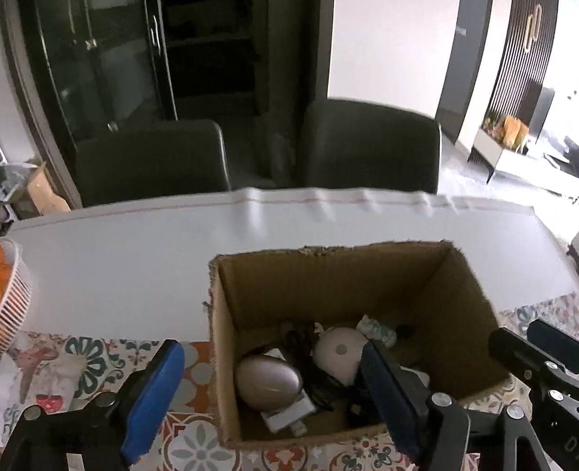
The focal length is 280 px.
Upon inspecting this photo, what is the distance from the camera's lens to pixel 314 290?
0.272 m

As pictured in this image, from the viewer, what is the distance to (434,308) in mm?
284

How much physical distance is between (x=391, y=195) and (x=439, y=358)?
1.166 ft

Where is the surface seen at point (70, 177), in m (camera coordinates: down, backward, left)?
(-0.410, -1.344, 1.349)

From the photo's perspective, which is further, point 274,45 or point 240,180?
point 240,180

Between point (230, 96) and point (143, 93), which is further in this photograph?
point (230, 96)

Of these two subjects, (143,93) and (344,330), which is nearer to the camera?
(344,330)

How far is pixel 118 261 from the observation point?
0.403 meters

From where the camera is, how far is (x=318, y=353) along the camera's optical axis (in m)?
0.289

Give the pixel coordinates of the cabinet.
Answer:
(102, 50)

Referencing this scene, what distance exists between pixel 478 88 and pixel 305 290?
2.887 metres

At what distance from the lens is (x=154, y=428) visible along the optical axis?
0.070m

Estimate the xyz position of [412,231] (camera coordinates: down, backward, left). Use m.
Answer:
(-0.012, -0.480, -0.224)

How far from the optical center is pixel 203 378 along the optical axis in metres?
0.289

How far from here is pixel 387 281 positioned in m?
0.278

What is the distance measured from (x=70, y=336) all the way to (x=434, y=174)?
0.872 meters

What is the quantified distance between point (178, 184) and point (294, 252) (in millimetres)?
408

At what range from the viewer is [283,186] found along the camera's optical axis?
1.771m
